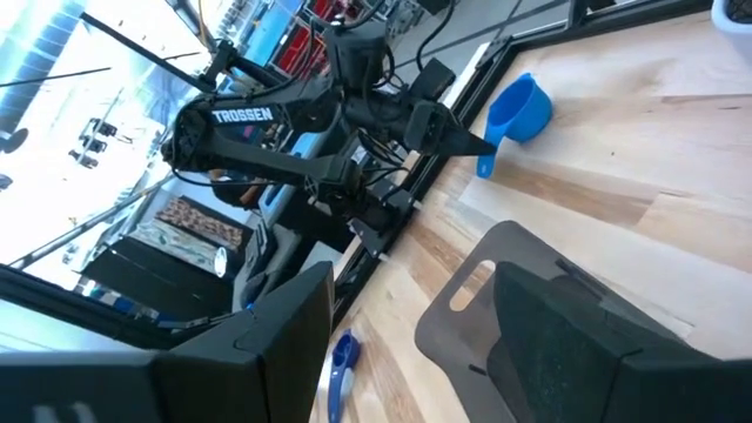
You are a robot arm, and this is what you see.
Operator: To bring the white plant pot near [732, 34] to the blue cup near [521, 112], is the motion to the right or to the left in the image?
Robot: left
Operator: Is the white plant pot near [732, 34] at a smaller or larger distance from the camera than the blue cup near [521, 112]? Say closer or farther.
Robot: closer
Operator: To steer the gripper away from the white plant pot near [732, 34], which vertical direction in the image is correct?
Robot: down
